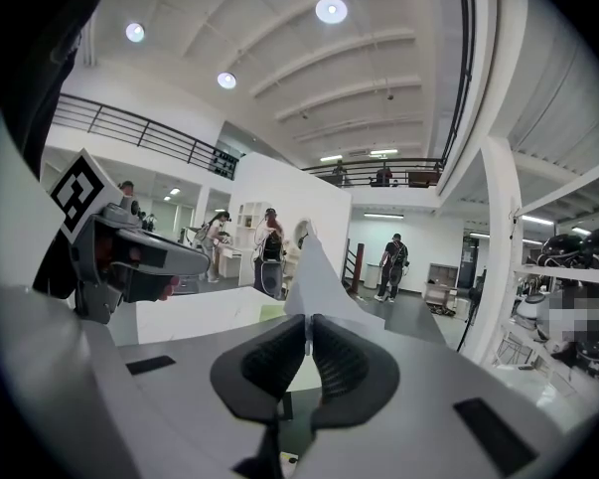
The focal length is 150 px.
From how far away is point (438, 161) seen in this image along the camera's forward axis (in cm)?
269.6

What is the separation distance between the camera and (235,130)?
4.997 m

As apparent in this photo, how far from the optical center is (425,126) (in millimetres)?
3522

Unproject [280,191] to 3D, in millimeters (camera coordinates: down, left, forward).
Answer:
(-1109, 441, 3377)

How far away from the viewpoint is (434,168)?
2843mm

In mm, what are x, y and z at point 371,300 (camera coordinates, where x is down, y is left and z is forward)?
(1457, -1681, 3192)

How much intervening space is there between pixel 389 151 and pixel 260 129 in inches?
221.96

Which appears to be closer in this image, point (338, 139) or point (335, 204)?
point (335, 204)

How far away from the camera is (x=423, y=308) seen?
2.770 meters

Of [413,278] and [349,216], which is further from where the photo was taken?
[413,278]

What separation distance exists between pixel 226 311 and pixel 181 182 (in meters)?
4.842

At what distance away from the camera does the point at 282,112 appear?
5.222 metres

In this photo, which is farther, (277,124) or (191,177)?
(277,124)

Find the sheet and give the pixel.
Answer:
(316, 277)

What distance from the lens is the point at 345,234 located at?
8.154 feet

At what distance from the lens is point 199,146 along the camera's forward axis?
3.823 meters

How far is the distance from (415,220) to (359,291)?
9.215 ft

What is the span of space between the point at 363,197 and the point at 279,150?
4558 mm
